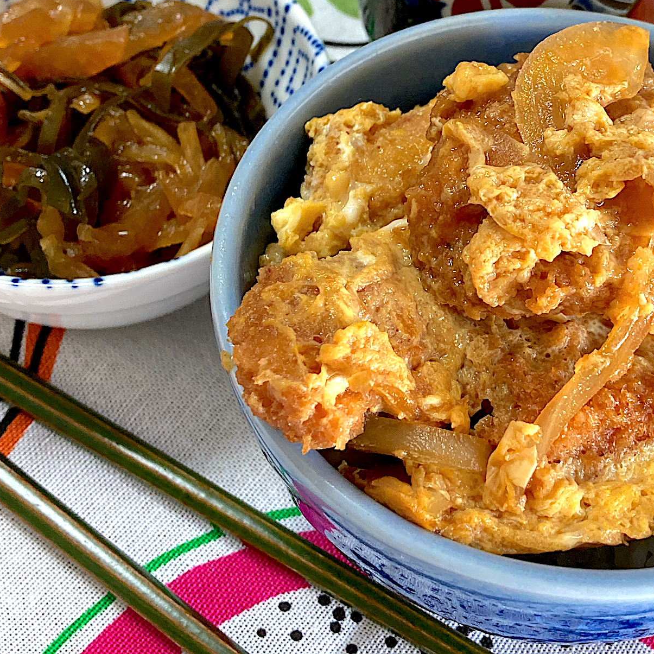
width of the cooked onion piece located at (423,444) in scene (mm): 6
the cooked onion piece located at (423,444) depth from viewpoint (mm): 226
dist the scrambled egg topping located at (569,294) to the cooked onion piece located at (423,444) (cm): 3.5
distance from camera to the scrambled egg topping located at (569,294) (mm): 225
